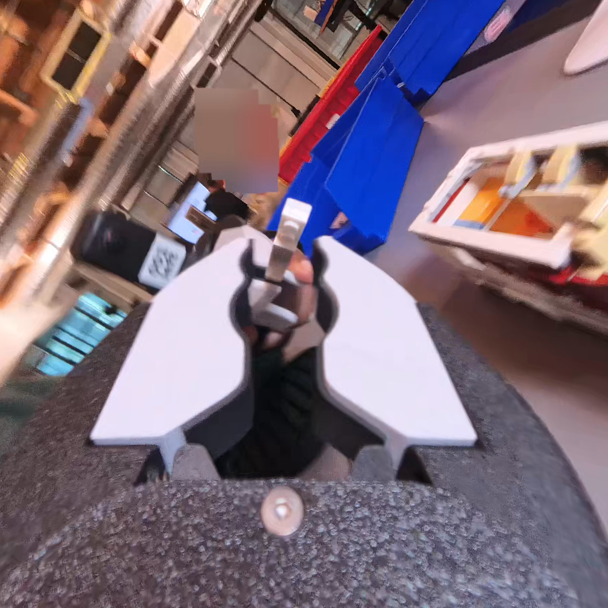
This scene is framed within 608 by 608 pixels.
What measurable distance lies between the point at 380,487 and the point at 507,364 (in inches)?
7.04

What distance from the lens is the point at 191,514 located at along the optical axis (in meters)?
0.052

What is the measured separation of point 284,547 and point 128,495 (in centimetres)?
2.4

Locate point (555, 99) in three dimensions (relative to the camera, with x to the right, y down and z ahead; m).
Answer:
(0.211, -0.177, 0.292)

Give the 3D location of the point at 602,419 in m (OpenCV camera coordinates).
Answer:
(0.121, 0.045, 0.159)

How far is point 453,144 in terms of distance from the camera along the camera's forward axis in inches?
15.96

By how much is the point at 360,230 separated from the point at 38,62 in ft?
15.142

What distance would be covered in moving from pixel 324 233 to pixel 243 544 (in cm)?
58.2

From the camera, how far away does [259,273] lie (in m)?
0.175

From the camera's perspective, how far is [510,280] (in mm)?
184

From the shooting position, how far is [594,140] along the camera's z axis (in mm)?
142

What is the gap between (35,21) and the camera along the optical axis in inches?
111.59

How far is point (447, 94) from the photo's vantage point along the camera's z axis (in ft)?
1.660

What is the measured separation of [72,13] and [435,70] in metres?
4.442

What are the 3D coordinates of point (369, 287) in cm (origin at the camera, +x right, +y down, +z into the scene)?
(1.8, -0.6, 10.1)

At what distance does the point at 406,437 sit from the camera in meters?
0.067

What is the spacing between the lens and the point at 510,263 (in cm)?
15.8
